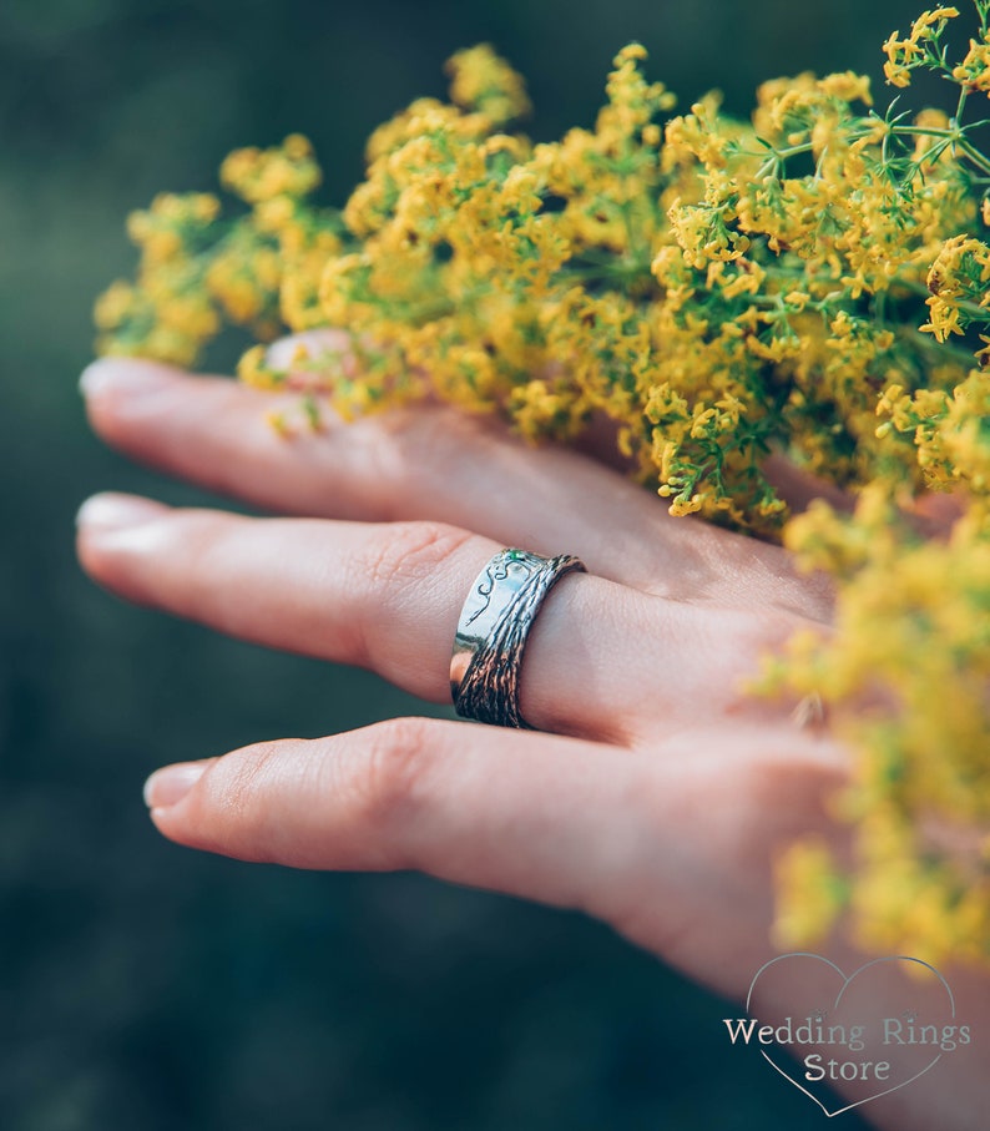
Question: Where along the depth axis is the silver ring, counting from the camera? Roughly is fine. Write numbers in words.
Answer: One hundred seventy-four millimetres

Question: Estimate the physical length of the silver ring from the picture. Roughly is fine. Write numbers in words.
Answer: Twenty millimetres

